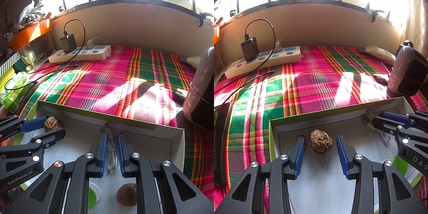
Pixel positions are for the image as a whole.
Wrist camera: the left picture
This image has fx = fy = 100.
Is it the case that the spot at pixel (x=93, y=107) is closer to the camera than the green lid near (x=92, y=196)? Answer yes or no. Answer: No.
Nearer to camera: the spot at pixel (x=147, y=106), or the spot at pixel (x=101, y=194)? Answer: The spot at pixel (x=101, y=194).
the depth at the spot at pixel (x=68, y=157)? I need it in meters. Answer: ~0.126 m.
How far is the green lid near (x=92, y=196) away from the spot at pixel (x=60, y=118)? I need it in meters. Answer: ~0.138 m.
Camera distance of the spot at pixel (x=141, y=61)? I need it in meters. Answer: ~0.260 m.
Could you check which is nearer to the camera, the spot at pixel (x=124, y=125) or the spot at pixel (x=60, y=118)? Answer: The spot at pixel (x=124, y=125).
